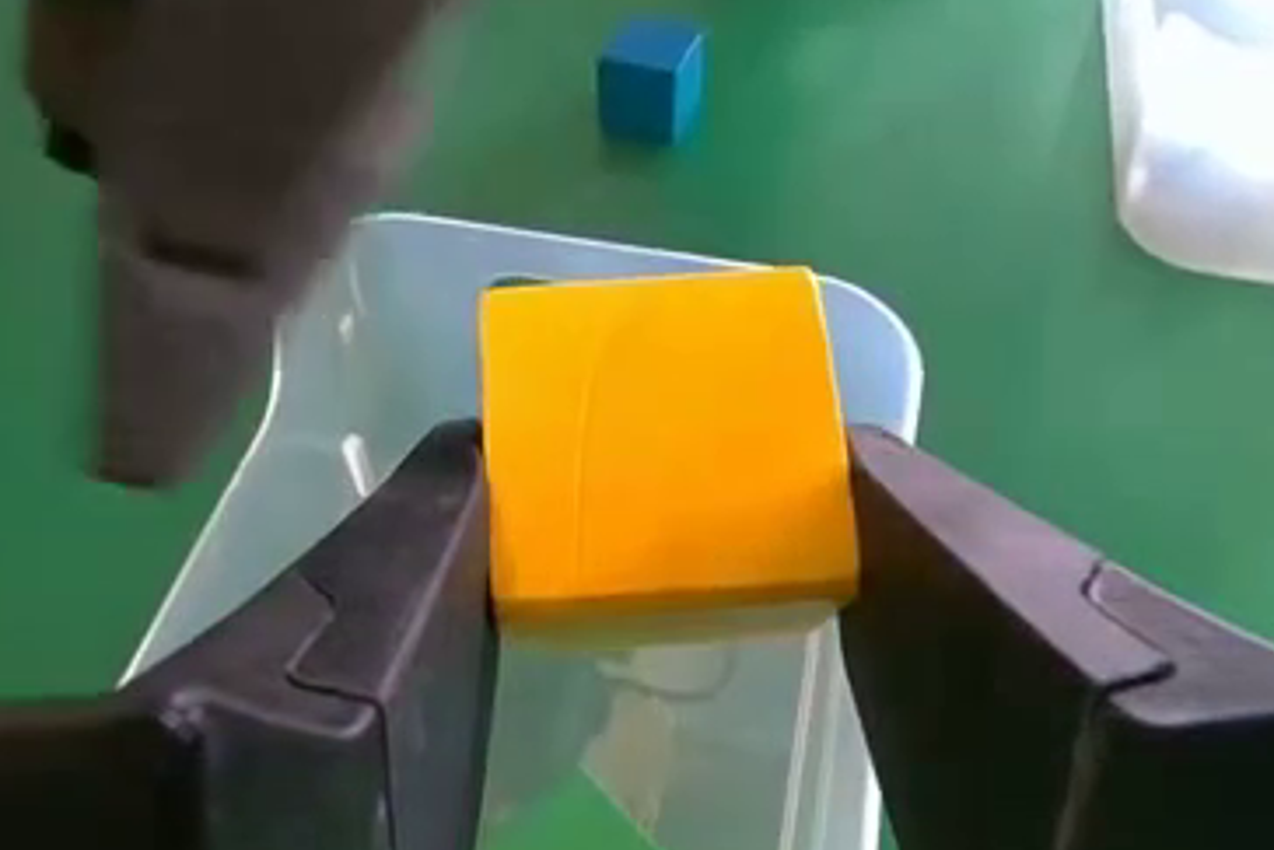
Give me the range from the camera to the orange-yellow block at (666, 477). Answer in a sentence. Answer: The z-distance from the camera to the orange-yellow block at (666, 477) is 9.4 centimeters.
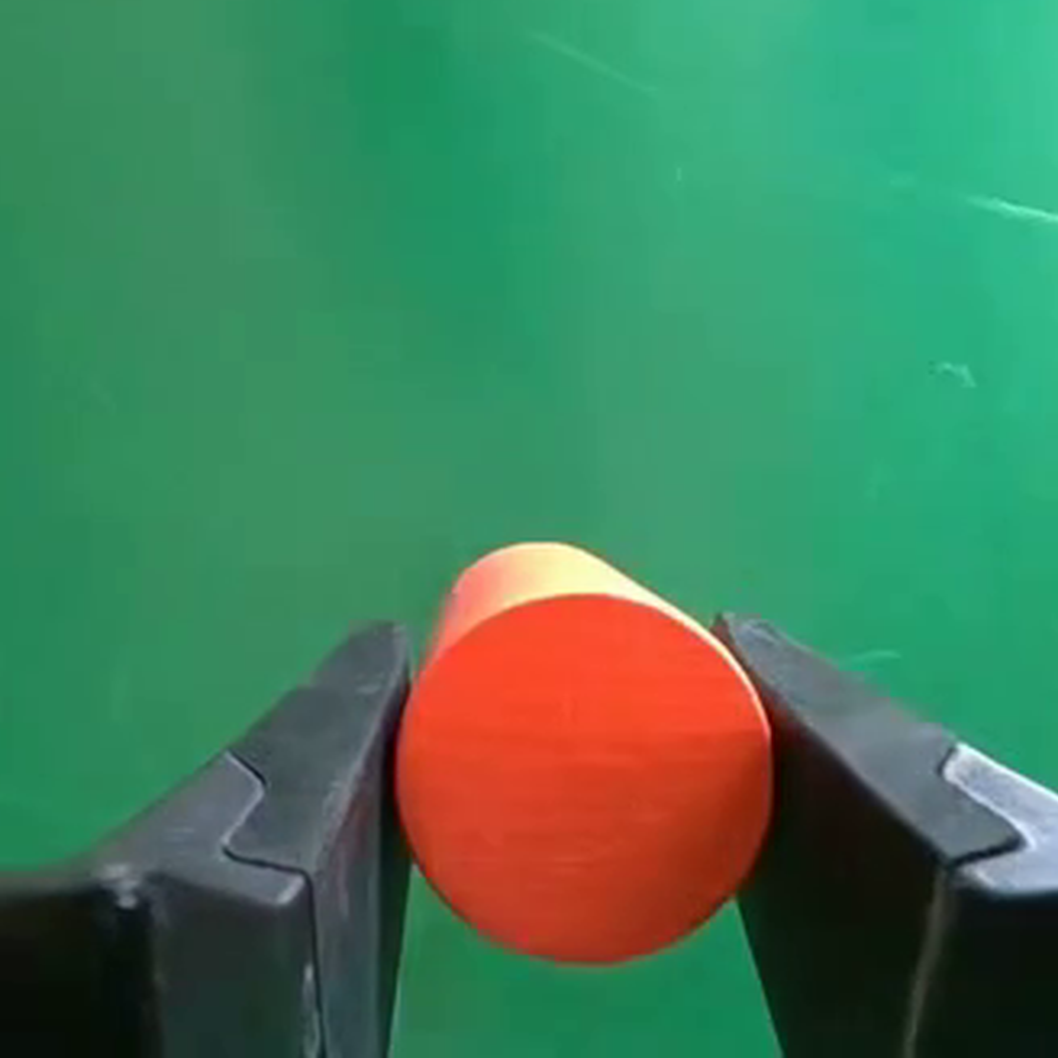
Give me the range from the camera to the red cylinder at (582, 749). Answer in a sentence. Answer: The z-distance from the camera to the red cylinder at (582, 749) is 7.9 centimeters.
